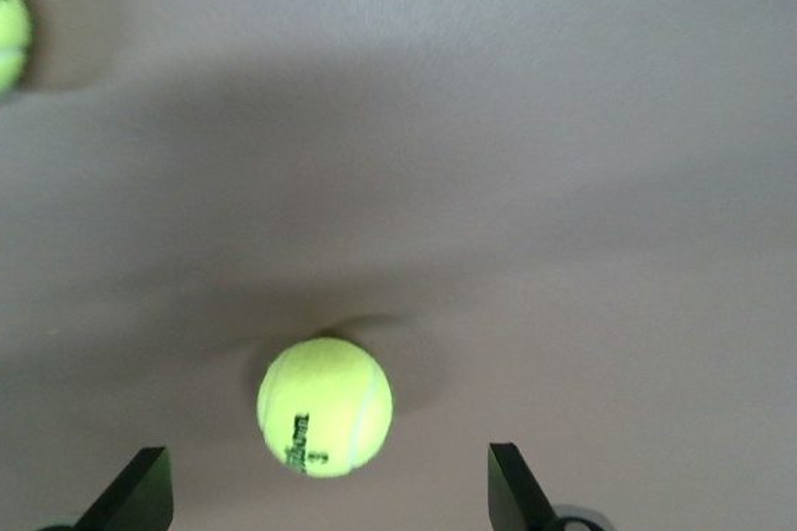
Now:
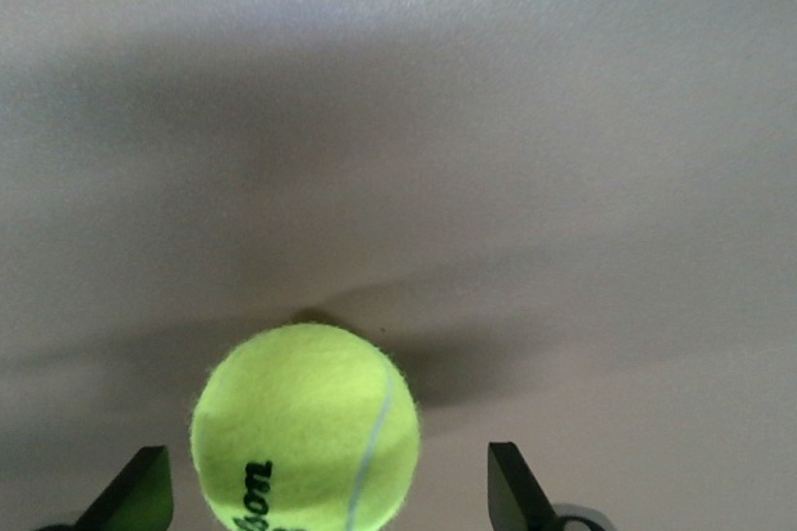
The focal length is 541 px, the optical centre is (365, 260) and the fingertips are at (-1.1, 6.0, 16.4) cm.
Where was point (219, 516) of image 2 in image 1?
[275, 450]
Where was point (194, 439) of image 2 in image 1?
[260, 409]
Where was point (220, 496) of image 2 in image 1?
[280, 436]
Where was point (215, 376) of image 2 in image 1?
[271, 372]
